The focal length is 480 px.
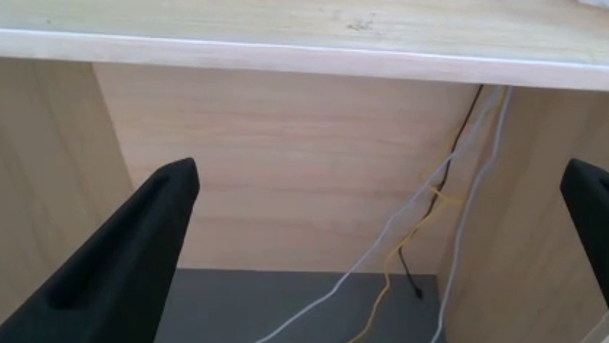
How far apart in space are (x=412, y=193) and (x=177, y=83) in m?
0.526

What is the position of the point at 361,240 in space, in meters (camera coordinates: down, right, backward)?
(0.169, 0.137, -1.156)

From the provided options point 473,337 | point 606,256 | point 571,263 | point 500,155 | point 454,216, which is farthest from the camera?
point 454,216

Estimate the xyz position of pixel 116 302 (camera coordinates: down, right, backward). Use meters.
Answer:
(0.023, -0.033, -0.086)

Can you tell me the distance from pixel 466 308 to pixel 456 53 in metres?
0.820

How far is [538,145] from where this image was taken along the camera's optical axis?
2.343 ft

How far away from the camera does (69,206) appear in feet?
2.617

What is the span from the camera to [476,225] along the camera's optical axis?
95.1 cm

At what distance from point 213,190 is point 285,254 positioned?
0.891ft

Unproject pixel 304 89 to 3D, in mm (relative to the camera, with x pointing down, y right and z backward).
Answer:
(-144, -1, -869)

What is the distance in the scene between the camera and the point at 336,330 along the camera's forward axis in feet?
3.729

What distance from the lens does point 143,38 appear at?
1.026 ft

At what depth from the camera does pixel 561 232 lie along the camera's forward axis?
25.13 inches

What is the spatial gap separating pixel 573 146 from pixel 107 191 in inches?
31.21

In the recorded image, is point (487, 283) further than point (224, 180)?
No

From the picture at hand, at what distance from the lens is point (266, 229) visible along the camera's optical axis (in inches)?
45.22

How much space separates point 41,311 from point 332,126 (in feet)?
2.797

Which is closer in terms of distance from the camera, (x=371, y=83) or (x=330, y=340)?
(x=371, y=83)

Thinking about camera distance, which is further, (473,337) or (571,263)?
(473,337)

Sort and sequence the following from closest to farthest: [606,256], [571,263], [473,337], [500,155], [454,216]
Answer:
[606,256] → [571,263] → [500,155] → [473,337] → [454,216]

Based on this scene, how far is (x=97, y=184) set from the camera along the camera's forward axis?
0.887m

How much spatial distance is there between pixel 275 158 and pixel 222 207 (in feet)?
0.656

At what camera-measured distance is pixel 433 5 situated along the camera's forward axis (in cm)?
34.3
